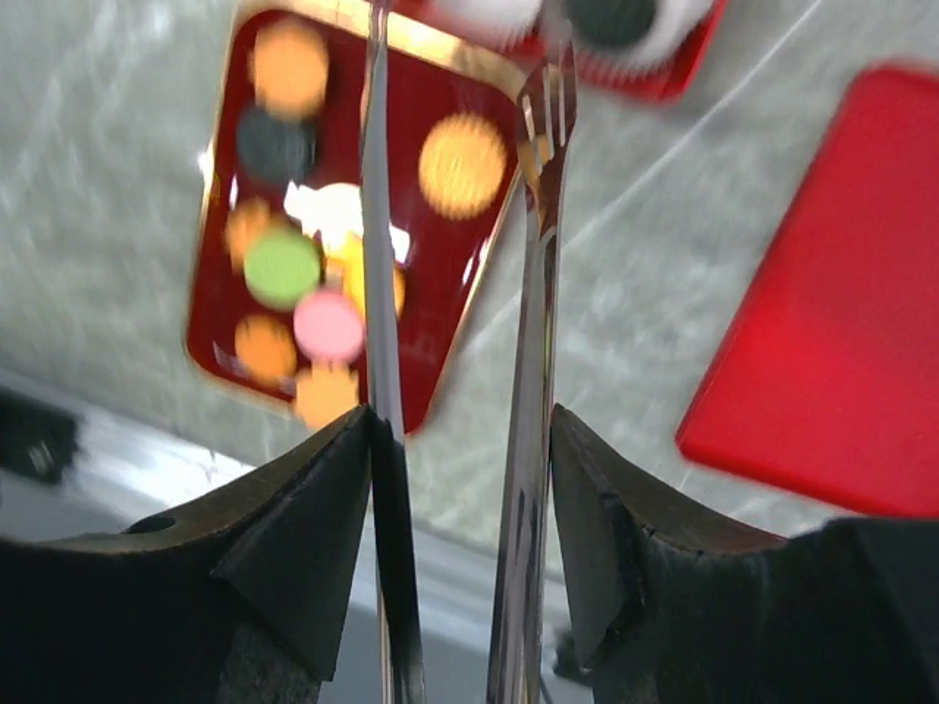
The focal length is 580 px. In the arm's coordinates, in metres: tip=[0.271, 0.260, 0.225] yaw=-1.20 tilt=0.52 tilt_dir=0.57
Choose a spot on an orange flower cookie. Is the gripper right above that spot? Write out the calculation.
Orange flower cookie: pixel (327, 389)
Where the gripper would land: (515, 253)
Error right in the picture: about -0.120 m
Error up in the picture: about -0.088 m
Picture right, in the arm's axes = (cos(yaw), sin(yaw)) = (cos(-1.20), sin(-1.20)) = (0.362, -0.932)
Picture up, in the arm's axes = (-sin(yaw), cos(yaw)) = (0.932, 0.362)
Move = error right * picture right + error up * picture up = -0.120 * (0.362, -0.932) + (-0.088) * (0.932, 0.362) = (-0.125, 0.080) m
New position = tip + move = (0.271, 0.260) + (-0.125, 0.080) = (0.146, 0.340) m
Length of the move = sqrt((-0.125)^2 + 0.080^2) = 0.148 m
Lined up (within 0.02 m)? 0.148 >= 0.02, so no
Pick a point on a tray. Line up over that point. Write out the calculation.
Tray: pixel (442, 74)
Where the gripper would land: (515, 253)
Error right in the picture: about -0.040 m
Error up in the picture: about 0.098 m
Picture right, in the arm's axes = (cos(yaw), sin(yaw)) = (cos(-1.20), sin(-1.20)) = (0.362, -0.932)
Picture up, in the arm's axes = (-sin(yaw), cos(yaw)) = (0.932, 0.362)
Move = error right * picture right + error up * picture up = -0.040 * (0.362, -0.932) + 0.098 * (0.932, 0.362) = (0.077, 0.073) m
New position = tip + move = (0.271, 0.260) + (0.077, 0.073) = (0.348, 0.333) m
Length of the move = sqrt(0.077^2 + 0.073^2) = 0.106 m
Lined up before the move (within 0.02 m)? 0.106 >= 0.02, so no
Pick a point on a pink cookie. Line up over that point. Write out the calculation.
Pink cookie: pixel (327, 321)
Where the gripper would land: (515, 253)
Error right in the picture: about -0.115 m
Error up in the picture: about -0.041 m
Picture right, in the arm's axes = (cos(yaw), sin(yaw)) = (cos(-1.20), sin(-1.20)) = (0.362, -0.932)
Picture up, in the arm's axes = (-sin(yaw), cos(yaw)) = (0.932, 0.362)
Move = error right * picture right + error up * picture up = -0.115 * (0.362, -0.932) + (-0.041) * (0.932, 0.362) = (-0.080, 0.092) m
New position = tip + move = (0.271, 0.260) + (-0.080, 0.092) = (0.191, 0.352) m
Length of the move = sqrt((-0.080)^2 + 0.092^2) = 0.122 m
Lined up before the move (within 0.02 m)? 0.122 >= 0.02, so no
